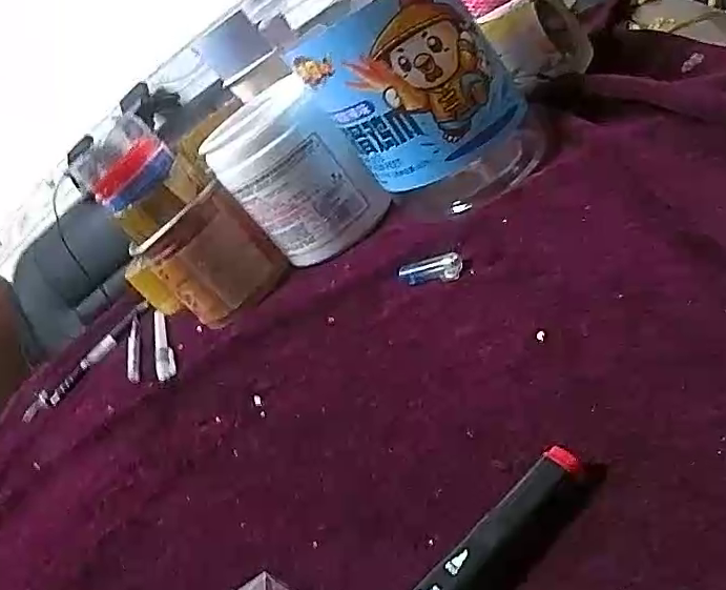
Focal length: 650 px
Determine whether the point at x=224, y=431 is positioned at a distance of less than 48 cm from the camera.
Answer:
yes
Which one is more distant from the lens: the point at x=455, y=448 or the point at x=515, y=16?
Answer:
The point at x=515, y=16 is the more distant one.
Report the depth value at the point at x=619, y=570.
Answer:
14.4 cm from the camera.
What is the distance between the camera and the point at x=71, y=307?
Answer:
Maybe 162.2 cm.
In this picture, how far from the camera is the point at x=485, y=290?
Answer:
It's roughly 27.9 cm from the lens.
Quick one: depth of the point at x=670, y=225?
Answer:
23.4 cm from the camera.
